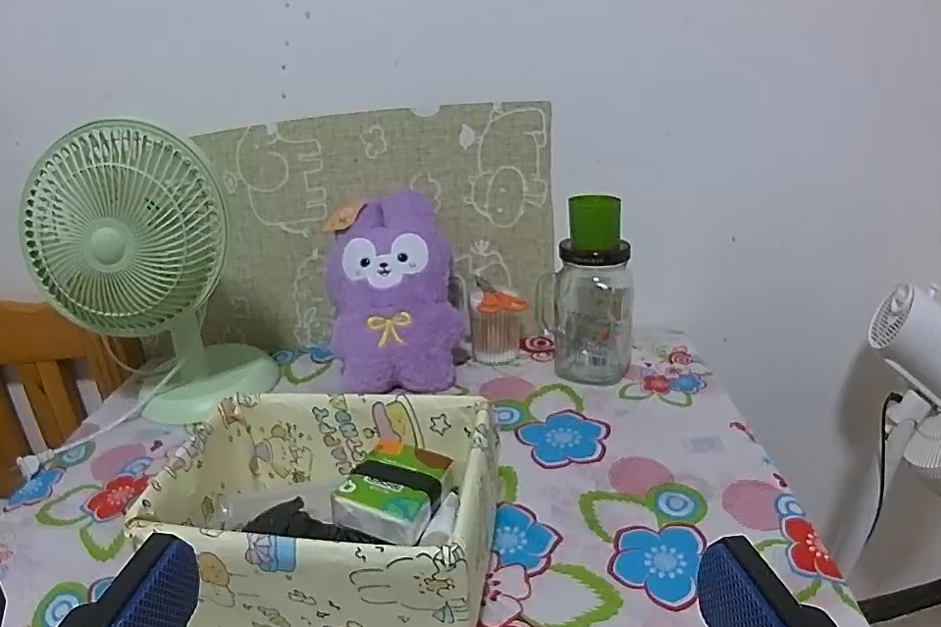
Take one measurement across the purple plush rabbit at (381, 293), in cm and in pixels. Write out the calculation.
Actual size ≈ 12.3 cm
Edges: (332, 298), (448, 288)
Apparent size = √((448 − 332)² + (298 − 288)²) = 116 px
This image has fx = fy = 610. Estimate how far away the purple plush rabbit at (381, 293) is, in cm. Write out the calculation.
Distance from the camera = focal length × actual size ÷ apparent size = 610 × 12.3 ÷ 116 = 64.7 cm
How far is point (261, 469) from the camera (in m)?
0.45
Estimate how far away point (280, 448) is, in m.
0.43
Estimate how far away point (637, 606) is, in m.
0.34
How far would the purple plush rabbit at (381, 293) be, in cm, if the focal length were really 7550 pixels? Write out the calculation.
Distance from the camera = focal length × actual size ÷ apparent size = 7550 × 12.3 ÷ 116 = 800.6 cm
